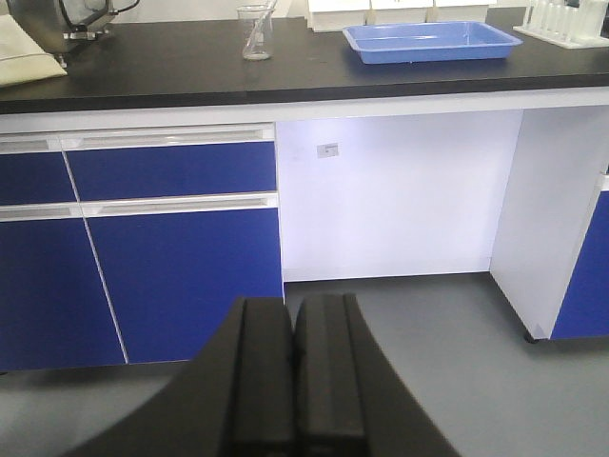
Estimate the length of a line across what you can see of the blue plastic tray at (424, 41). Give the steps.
Real span: about 32.6 cm
Edge pixels: (350, 45), (515, 38)
Span in the image = sqrt((515 - 350)^2 + (45 - 38)^2) = 165 px
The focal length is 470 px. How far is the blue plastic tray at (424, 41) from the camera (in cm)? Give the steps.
Depth = focal length * real span / span in the image = 470 * 32.6 / 165 = 92.9 cm
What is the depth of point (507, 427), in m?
1.05
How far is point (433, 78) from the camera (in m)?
0.83
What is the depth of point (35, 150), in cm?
85.1
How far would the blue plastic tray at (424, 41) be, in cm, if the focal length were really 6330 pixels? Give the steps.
Depth = focal length * real span / span in the image = 6330 * 32.6 / 165 = 1250.7 cm
